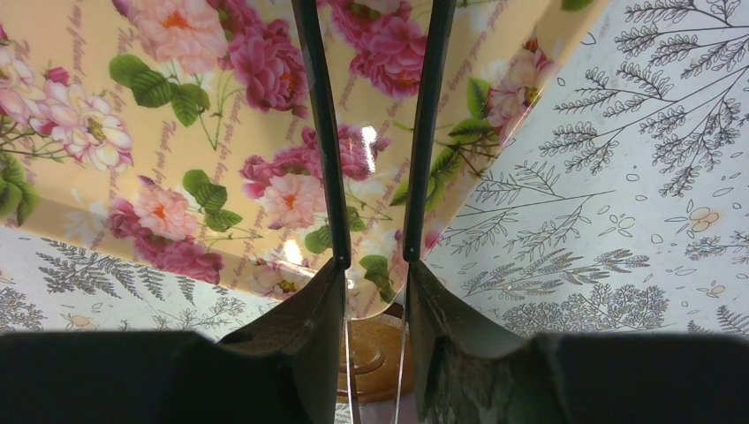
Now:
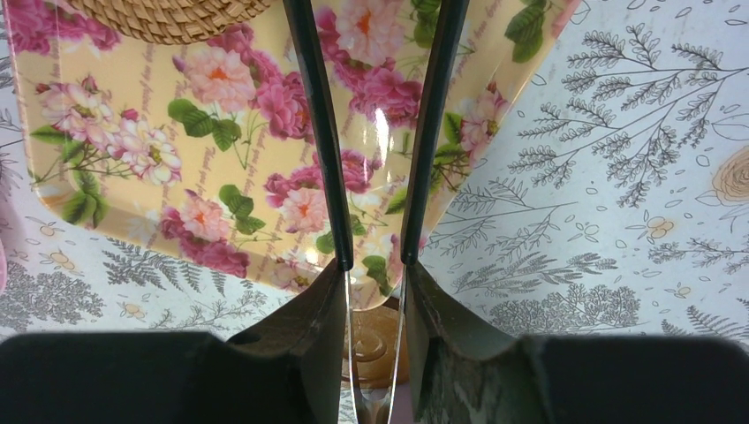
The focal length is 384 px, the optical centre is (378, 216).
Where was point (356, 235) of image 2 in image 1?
[353, 231]
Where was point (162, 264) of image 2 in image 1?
[115, 268]
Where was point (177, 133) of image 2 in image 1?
[125, 102]
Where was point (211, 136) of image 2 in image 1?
[170, 106]
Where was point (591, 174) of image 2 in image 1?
[634, 157]
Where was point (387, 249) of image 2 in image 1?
[390, 247]
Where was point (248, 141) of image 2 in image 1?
[219, 114]
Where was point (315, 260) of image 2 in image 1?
[304, 261]
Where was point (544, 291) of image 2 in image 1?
[565, 292]
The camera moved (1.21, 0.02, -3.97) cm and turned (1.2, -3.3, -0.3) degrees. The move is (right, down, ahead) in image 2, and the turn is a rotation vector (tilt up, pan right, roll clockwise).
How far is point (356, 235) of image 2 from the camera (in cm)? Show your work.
Same point in image 1: (353, 231)
Lens distortion: small
Corrected for the turn = (353, 231) rotated by (-1.2, 3.3, 0.3) degrees = (375, 239)
Parallax in x = 375 - 356 = 19 px
Pixels from centre = 375 - 378 = -3 px
Depth = (focal length * move right - pixels from centre * move ahead) / parallax = (384 * 1.21 - (-3) * (-3.97)) / 19 = (464.64 - 11.91) / 19 = 452.73 / 19 = 23.8 cm
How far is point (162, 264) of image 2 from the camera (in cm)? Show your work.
Same point in image 1: (115, 268)
Lens distortion: small
Corrected for the turn = (115, 268) rotated by (-1.2, 3.3, 0.3) degrees = (145, 273)
Parallax in x = 145 - 162 = -17 px
Pixels from centre = 145 - 378 = -233 px
Depth = (focal length * move right - pixels from centre * move ahead) / parallax = (384 * 1.21 - (-233) * (-3.97)) / (-17) = (464.64 - 925.01) / (-17) = -460.37 / (-17) = 27.1 cm
